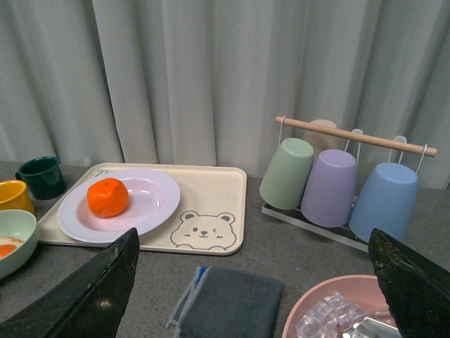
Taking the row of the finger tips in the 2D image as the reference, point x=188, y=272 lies below it.
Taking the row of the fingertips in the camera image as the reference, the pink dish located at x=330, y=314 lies below it.
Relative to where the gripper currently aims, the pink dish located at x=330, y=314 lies 0.103 m right and 0.206 m down.
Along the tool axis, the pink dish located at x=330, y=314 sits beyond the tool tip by 0.103 m.
